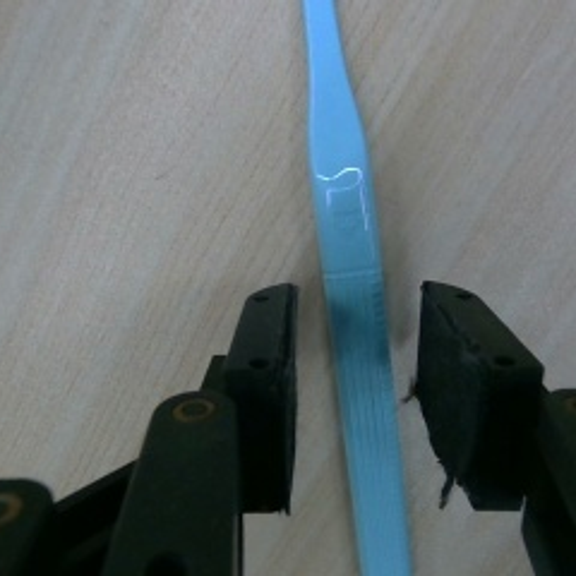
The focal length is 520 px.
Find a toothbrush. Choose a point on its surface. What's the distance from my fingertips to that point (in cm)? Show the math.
Where the fingertips would meet: at (361, 322), depth ≈ 11.4 cm
Toothbrush: at (339, 164), depth ≈ 10.5 cm
Ahead = object depth - fingertip depth = 10.5 - 11.4 = -0.9 cm
Right of the fingertips ≈ -0.5 cm
Down from the fingertips ≈ -3.2 cm
Distance = √(ahead² + right² + down²) = √((-0.9)² + (-0.5)² + (-3.2)²) = 3.4 cm
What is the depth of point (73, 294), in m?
0.115
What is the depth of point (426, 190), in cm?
11.1
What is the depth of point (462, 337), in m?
0.077
